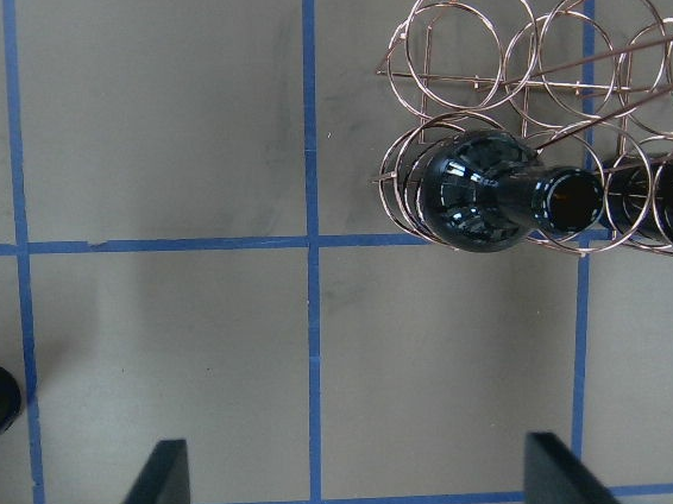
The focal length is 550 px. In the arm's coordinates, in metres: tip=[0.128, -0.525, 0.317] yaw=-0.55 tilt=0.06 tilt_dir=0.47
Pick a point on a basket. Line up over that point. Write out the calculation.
Basket: at (499, 31)
Spot straight below the gripper: (315, 297)
Error right in the image ≈ 0.158 m
Error up in the image ≈ 0.223 m
Image right, in the arm's axes = (cos(yaw), sin(yaw)) = (cos(-0.55), sin(-0.55)) = (0.853, -0.523)
Image up, in the arm's axes = (-sin(yaw), cos(yaw)) = (0.523, 0.853)
Move = error right · image right + error up · image up = 0.158 · (0.853, -0.523) + 0.223 · (0.523, 0.853) = (0.251, 0.108) m
Target = tip + move = (0.128, -0.525) + (0.251, 0.108) = (0.379, -0.417) m
Length of the move = √(0.251² + 0.108²) = 0.273 m
Lined up before moving (within 0.02 m)? 0.273 ≥ 0.02, so no
